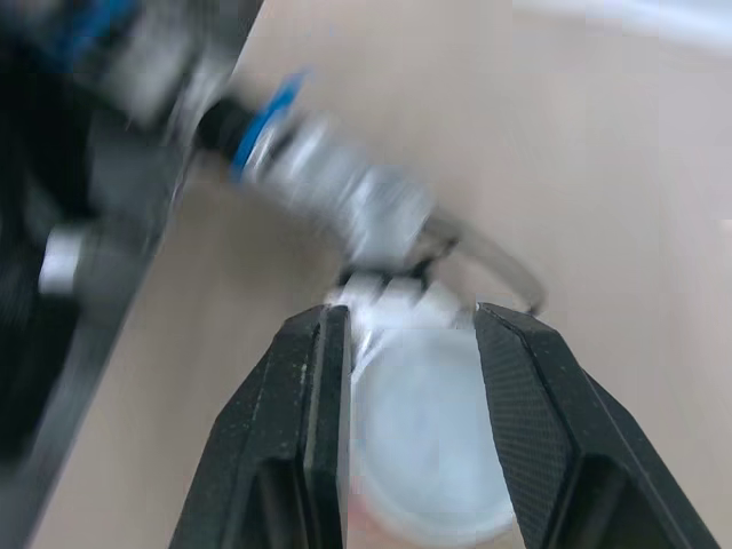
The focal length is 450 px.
Q1. Order the surface at (x=316, y=383) and the surface at (x=340, y=229) by distance to the camera: which is closest? Answer in a sentence.
A1. Depth-wise, of the surface at (x=316, y=383) and the surface at (x=340, y=229), the nearer is the surface at (x=316, y=383).

Q2. depth from camera for the surface at (x=216, y=82)
Report lengths in inches. Roughly is fine. Answer in a sentence.
A2. The surface at (x=216, y=82) appears at a camera distance of 11 in.

Q3. How far from the camera would you say the surface at (x=492, y=316) is (inches)? Roughly is fine. Answer in a sentence.
A3. In this image, the depth of the surface at (x=492, y=316) is roughly 3 in.

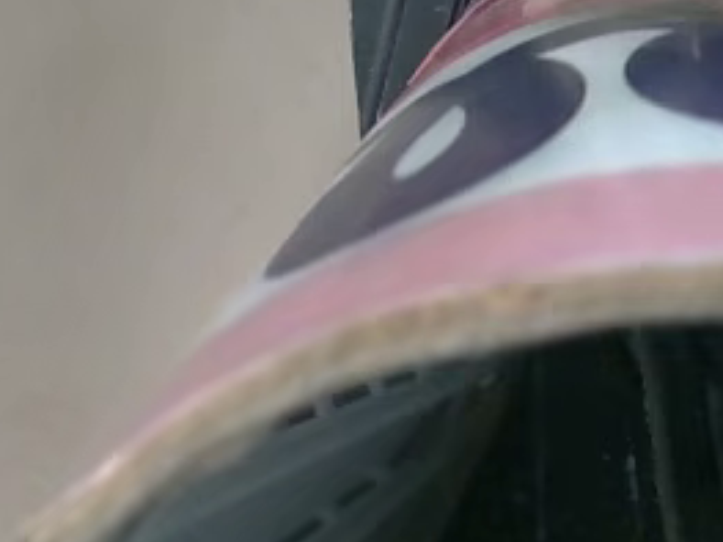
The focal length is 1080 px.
Q4. How far from the camera would you say the surface at (x=647, y=537) is (inches)? Roughly is fine. Answer in a sentence.
A4. In this image, the depth of the surface at (x=647, y=537) is roughly 2 in.

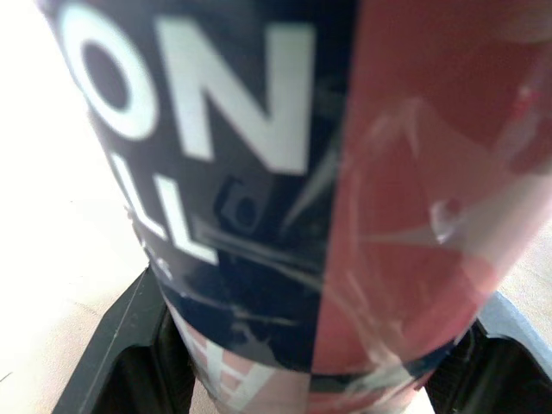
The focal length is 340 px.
Q5. How far from the camera would you say the surface at (x=21, y=325) is (inches)? Roughly is fine. Answer in a sentence.
A5. In this image, the depth of the surface at (x=21, y=325) is roughly 4 in.

